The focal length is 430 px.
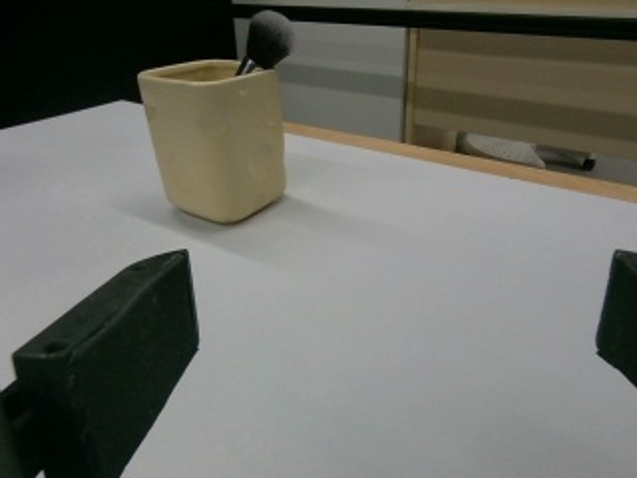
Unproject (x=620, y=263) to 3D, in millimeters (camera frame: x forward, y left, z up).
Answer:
(70, -52, -4)

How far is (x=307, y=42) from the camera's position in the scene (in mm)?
1623

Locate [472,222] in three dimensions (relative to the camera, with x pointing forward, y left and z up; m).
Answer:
(0.334, -0.123, 0.013)

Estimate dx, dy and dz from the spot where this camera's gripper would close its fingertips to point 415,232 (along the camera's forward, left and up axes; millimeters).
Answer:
(215, -55, 12)

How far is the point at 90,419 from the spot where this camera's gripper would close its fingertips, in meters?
0.07

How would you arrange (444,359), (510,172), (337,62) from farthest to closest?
(337,62), (510,172), (444,359)

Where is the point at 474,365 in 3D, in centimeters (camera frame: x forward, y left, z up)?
(21.0, -7.8, -6.3)

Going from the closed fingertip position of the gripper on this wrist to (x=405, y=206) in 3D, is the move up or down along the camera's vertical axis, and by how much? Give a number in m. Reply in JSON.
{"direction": "up", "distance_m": 0.034}

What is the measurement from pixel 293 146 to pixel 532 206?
0.27m

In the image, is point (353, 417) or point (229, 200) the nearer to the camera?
point (353, 417)

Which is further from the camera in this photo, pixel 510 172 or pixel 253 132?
pixel 510 172

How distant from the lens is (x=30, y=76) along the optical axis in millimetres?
931

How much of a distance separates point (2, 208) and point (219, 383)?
0.30 meters

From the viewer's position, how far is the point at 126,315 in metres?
0.07

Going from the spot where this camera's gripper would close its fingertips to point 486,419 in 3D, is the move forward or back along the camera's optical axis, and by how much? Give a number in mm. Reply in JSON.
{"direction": "forward", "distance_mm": 73}

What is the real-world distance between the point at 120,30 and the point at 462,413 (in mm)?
1203

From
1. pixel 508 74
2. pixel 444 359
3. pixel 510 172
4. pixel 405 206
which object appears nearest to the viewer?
pixel 444 359

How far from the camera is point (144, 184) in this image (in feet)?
1.39

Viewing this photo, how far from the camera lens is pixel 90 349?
0.210 feet

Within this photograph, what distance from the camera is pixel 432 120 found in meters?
1.52

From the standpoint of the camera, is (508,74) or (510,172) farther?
(508,74)

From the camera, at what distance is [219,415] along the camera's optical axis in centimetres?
19.6

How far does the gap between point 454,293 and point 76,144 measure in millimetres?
481

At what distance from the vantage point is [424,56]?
1.43 m

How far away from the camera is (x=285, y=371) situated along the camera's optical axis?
8.50 inches

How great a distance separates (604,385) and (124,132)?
0.57 meters

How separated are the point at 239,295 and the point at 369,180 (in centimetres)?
19.5
